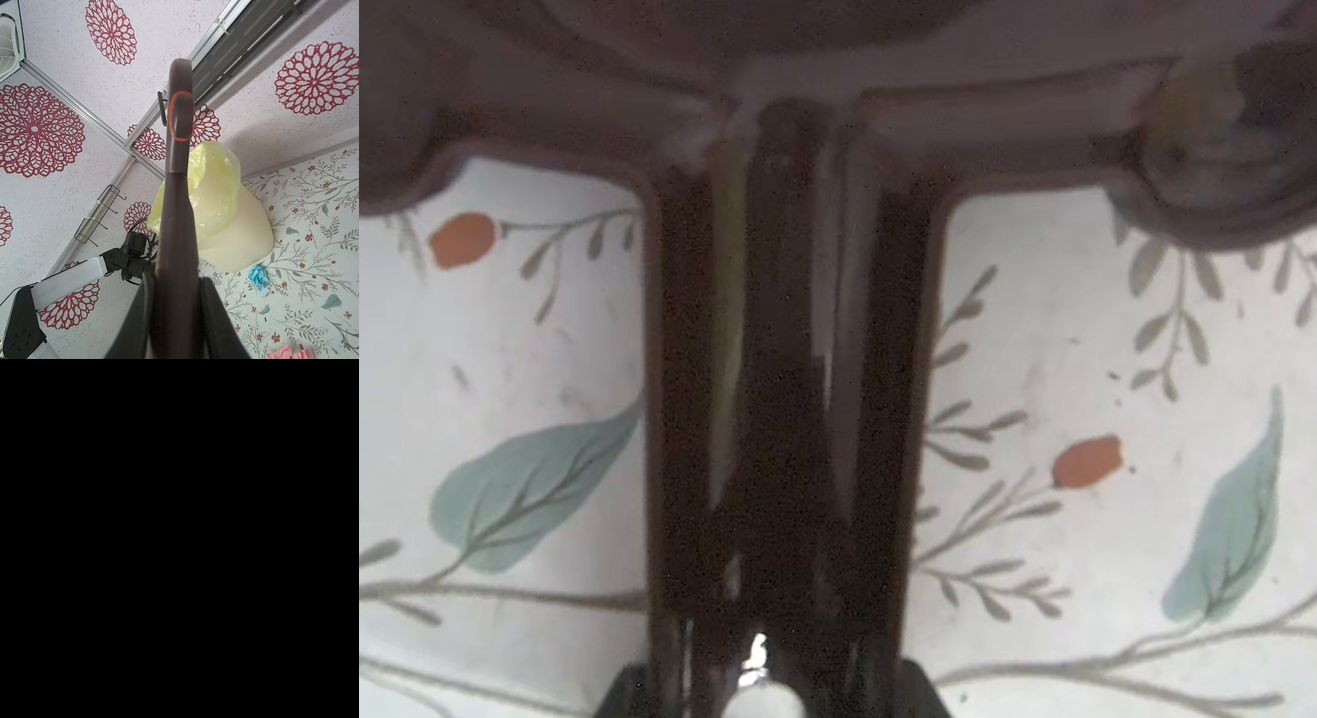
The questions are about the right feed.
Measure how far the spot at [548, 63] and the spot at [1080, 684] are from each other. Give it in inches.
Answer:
4.2
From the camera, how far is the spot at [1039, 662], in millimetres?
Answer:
106
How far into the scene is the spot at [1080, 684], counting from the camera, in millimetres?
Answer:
108
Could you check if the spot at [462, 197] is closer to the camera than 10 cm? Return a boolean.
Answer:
true
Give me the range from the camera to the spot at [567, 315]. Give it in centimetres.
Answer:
8.3
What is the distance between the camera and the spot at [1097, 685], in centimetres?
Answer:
10.8
